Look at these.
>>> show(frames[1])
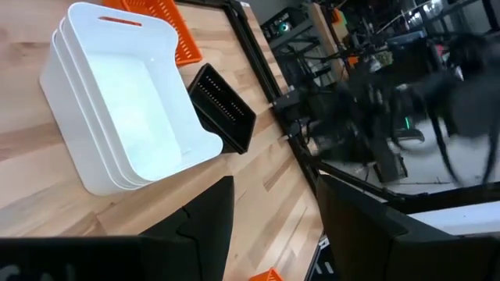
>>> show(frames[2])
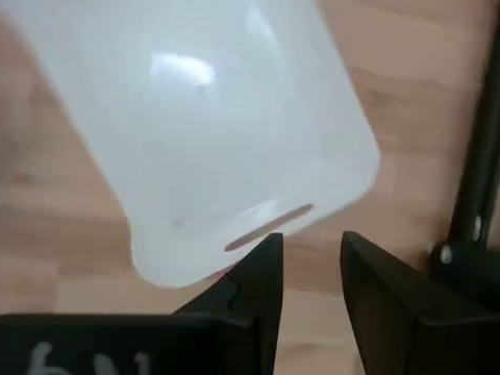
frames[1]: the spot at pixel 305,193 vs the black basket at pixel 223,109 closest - The black basket at pixel 223,109
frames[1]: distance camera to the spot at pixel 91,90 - 25 cm
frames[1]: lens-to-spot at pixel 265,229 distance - 57 cm
